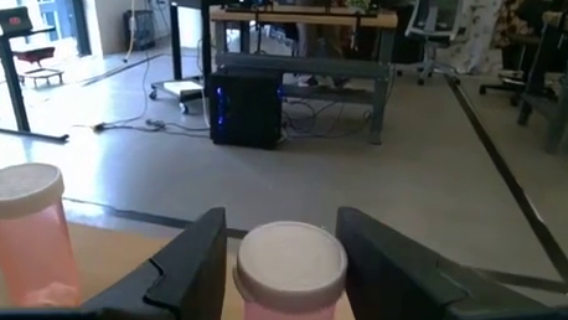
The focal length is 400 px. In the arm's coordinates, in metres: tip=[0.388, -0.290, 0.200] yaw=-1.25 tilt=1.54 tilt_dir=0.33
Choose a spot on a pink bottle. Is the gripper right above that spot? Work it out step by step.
Pink bottle: pixel (289, 303)
Spot straight below the gripper: (289, 223)
Gap right in the picture ≈ -0.002 m
Gap up in the picture ≈ -0.026 m
Picture right, in the arm's axes = (cos(yaw), sin(yaw)) = (cos(-1.25), sin(-1.25)) = (0.315, -0.949)
Picture up, in the arm's axes = (-sin(yaw), cos(yaw)) = (0.949, 0.315)
Move = gap right * picture right + gap up * picture up = -0.002 * (0.315, -0.949) + (-0.026) * (0.949, 0.315) = (-0.025, -0.006) m
New position = tip + move = (0.388, -0.290) + (-0.025, -0.006) = (0.363, -0.296) m
Distance to move = sqrt((-0.025)^2 + (-0.006)^2) = 0.026 m
Lined up (within 0.02 m)? 0.026 >= 0.02, so no
